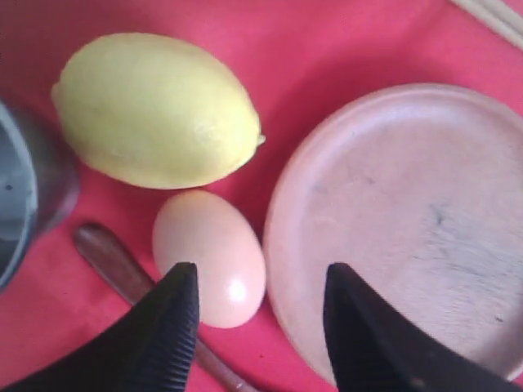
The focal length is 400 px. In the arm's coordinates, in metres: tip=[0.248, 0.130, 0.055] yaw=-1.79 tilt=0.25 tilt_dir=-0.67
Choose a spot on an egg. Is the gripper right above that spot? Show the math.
Egg: pixel (211, 257)
Going straight down, the gripper lands at: (252, 257)
Offset right in the picture ≈ -0.016 m
Offset up in the picture ≈ 0.002 m
Picture right, in the arm's axes = (cos(yaw), sin(yaw)) = (cos(-1.79), sin(-1.79)) = (-0.217, -0.976)
Picture up, in the arm's axes = (-sin(yaw), cos(yaw)) = (0.976, -0.217)
Move = offset right × picture right + offset up × picture up = -0.016 × (-0.217, -0.976) + 0.002 × (0.976, -0.217) = (0.005, 0.015) m
New position = tip + move = (0.248, 0.130) + (0.005, 0.015) = (0.253, 0.145) m
Distance to move = √(0.005² + 0.015²) = 0.016 m
Lined up (within 0.02 m)? 0.016 < 0.02, so yes
